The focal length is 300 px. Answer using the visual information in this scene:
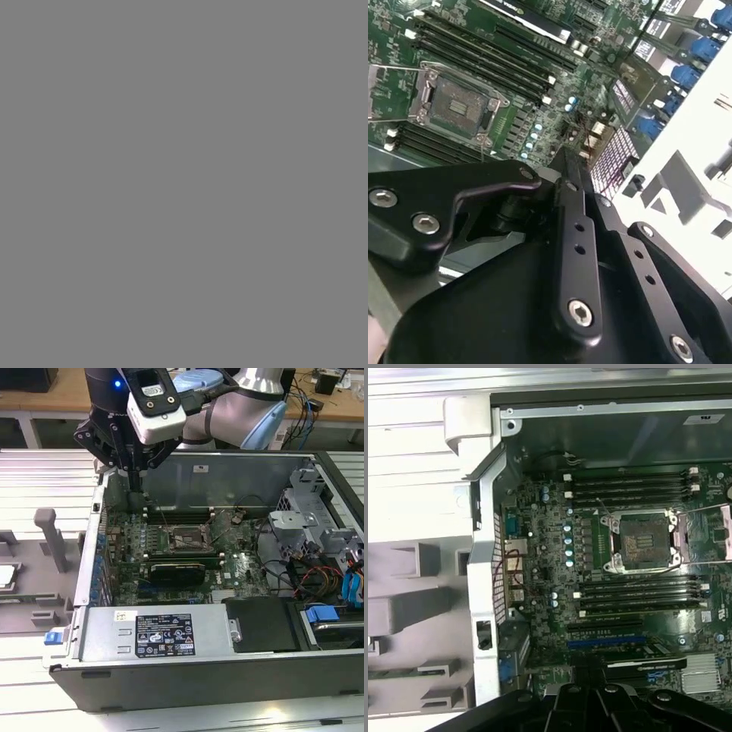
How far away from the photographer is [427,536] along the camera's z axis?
1.256ft

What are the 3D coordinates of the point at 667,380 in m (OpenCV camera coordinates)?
(0.153, -0.221, 0.382)

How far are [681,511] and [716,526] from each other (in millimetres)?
49

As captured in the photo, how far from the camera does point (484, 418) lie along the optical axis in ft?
0.701

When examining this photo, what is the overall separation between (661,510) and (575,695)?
0.966 feet

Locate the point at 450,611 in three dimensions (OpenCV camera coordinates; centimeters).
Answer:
(-12.1, 7.4, 37.1)

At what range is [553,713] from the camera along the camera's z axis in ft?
0.303

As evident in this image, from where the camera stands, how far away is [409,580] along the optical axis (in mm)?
375

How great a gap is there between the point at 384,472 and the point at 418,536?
9.4cm

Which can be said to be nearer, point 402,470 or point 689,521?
point 689,521

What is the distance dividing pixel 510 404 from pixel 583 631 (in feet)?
0.817

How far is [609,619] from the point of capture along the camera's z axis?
1.148ft

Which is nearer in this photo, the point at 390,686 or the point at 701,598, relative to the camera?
the point at 701,598

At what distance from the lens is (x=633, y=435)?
0.886 feet

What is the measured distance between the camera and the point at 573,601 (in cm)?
35.0

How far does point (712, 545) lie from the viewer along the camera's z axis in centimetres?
35.0

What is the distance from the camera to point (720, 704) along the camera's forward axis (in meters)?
0.341

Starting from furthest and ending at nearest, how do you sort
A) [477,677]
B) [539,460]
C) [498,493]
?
[539,460] → [498,493] → [477,677]

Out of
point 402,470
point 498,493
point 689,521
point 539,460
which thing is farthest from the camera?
point 402,470

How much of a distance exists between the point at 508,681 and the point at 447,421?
203mm

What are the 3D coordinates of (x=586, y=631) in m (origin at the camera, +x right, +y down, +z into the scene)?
(0.043, 0.096, 0.349)

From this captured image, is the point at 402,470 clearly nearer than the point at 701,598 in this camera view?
No
